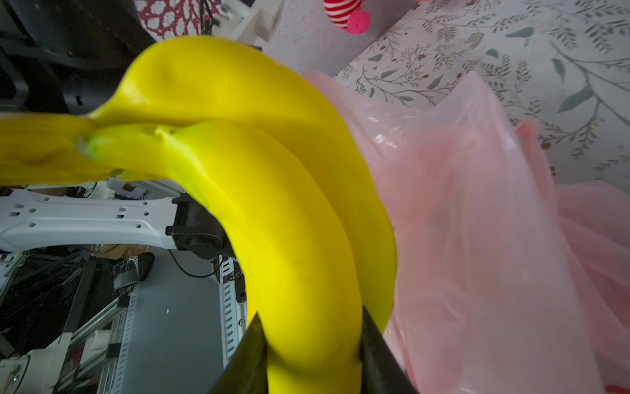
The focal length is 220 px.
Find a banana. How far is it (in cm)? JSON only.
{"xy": [235, 168], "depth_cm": 6.0}
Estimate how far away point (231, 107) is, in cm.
7.1
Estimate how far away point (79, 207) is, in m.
0.285
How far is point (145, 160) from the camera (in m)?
0.069
